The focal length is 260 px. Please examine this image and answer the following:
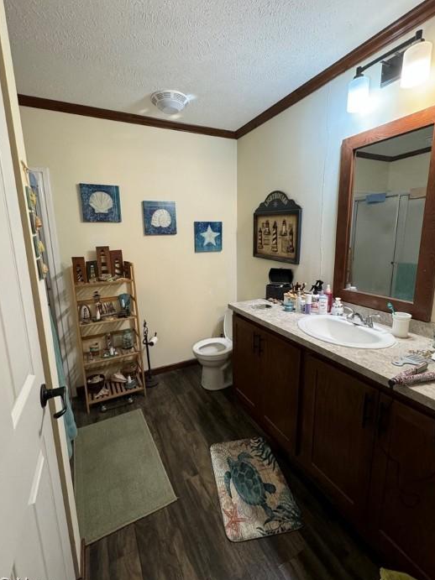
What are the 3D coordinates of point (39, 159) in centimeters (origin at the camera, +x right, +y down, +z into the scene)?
(-143, -105, 203)

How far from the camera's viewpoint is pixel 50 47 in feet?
4.66

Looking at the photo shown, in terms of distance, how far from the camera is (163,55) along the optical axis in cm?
153

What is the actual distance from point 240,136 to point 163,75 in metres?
1.13

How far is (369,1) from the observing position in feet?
4.03

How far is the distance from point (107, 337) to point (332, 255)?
81.3 inches

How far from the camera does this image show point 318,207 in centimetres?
197

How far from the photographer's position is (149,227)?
2492mm

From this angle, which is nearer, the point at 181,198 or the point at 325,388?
the point at 325,388

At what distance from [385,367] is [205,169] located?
2337 mm

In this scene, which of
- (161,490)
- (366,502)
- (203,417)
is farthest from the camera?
(203,417)

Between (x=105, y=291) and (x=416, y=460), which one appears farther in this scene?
(x=105, y=291)

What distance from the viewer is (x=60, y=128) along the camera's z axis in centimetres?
205

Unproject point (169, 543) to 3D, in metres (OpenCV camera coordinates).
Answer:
(-0.24, 1.24, 1.33)

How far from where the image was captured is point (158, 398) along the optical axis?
7.98 ft

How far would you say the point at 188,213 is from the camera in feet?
8.74

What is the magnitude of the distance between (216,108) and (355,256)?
1678 millimetres

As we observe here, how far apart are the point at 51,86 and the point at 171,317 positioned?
6.95 feet

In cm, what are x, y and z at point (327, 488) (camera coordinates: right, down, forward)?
(58, 104, 144)

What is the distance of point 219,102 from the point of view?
2.11 meters

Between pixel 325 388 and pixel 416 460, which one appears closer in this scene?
pixel 416 460

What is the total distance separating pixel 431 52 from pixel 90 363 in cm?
295

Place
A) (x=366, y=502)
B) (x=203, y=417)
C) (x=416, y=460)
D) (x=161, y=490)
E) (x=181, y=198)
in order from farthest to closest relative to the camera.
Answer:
(x=181, y=198) > (x=203, y=417) > (x=161, y=490) > (x=366, y=502) > (x=416, y=460)
